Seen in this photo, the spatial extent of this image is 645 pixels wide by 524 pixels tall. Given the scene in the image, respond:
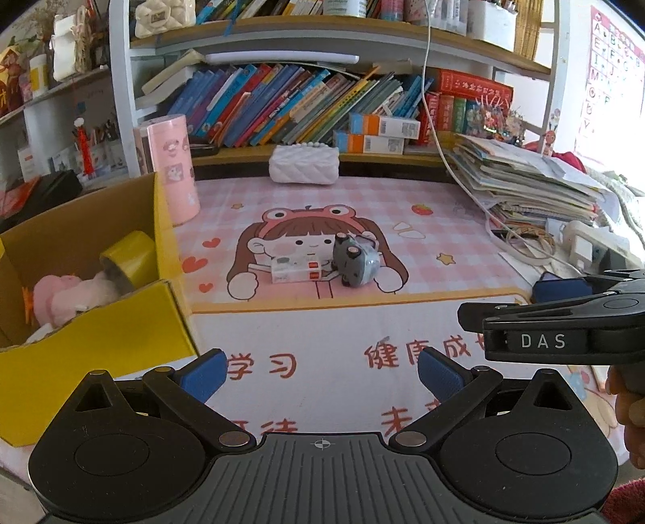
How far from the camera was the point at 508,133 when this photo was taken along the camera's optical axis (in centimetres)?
54.3

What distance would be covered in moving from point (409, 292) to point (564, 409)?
25.4 cm

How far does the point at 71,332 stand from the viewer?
11.8cm

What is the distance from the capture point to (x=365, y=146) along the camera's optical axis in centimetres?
56.4

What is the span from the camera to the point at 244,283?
31.6 cm

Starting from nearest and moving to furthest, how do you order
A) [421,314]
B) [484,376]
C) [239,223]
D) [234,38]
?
[484,376] → [421,314] → [239,223] → [234,38]

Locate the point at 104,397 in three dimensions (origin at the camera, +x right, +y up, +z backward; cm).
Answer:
(-6.9, -3.7, -7.0)

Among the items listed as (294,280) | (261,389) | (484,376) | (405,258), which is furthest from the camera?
(405,258)

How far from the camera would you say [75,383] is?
0.135m

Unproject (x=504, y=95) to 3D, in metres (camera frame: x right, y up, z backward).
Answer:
(0.439, 0.445, -0.534)

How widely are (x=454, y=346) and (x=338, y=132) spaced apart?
18.83 inches

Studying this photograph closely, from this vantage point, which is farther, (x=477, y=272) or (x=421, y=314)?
(x=477, y=272)

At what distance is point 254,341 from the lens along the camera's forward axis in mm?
257

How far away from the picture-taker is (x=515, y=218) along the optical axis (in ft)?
1.385

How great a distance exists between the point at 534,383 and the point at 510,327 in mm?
45

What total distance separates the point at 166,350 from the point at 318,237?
26.5 centimetres

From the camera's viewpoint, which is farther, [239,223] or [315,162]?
[315,162]

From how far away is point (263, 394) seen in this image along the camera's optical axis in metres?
0.217

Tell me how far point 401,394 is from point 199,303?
0.213 m

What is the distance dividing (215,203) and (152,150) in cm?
15.5

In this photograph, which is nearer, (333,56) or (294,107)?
(333,56)

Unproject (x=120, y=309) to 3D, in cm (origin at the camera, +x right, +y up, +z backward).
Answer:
(-10.7, -1.6, -13.2)

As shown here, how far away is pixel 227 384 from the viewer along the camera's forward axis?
222 mm
